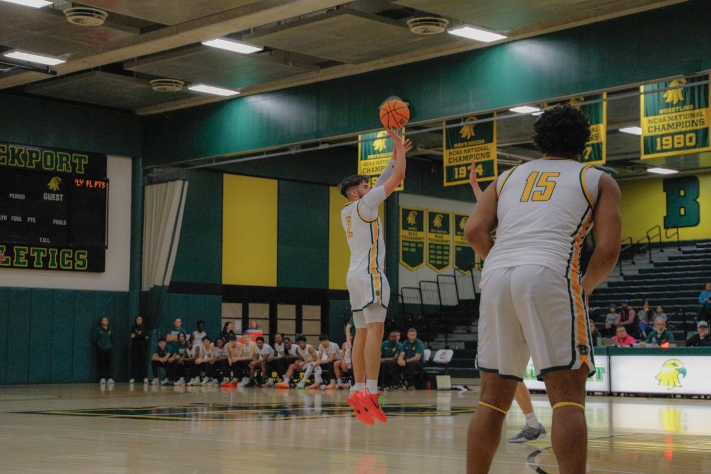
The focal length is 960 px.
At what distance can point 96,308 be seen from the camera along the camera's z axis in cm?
2384

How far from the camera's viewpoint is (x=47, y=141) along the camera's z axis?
23.1 metres

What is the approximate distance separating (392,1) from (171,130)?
33.7 feet

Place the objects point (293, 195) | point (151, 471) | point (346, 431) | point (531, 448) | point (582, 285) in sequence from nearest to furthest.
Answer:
point (582, 285) < point (151, 471) < point (531, 448) < point (346, 431) < point (293, 195)

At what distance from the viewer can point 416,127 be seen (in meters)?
24.0

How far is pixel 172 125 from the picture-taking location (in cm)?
2411

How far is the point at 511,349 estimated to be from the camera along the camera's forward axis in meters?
3.96

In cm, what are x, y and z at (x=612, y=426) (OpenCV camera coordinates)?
(250, 185, 933)

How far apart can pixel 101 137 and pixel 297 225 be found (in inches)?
255

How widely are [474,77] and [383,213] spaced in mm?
11999

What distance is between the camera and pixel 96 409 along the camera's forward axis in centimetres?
1190

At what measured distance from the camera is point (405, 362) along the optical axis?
65.7 ft

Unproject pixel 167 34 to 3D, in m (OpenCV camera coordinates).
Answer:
(-3.38, -3.65, 17.28)

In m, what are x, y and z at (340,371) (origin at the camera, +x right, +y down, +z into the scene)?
(-0.34, 3.05, 21.66)

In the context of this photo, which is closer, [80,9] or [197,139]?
[80,9]

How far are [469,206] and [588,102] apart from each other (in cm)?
1642

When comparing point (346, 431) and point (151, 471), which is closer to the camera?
point (151, 471)

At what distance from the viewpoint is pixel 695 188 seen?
34438mm

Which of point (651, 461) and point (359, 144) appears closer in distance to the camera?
point (651, 461)

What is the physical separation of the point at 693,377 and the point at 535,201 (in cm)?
1428

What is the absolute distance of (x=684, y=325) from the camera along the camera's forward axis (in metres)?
22.9

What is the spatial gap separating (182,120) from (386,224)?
825 cm

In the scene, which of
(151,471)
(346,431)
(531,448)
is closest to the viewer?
(151,471)
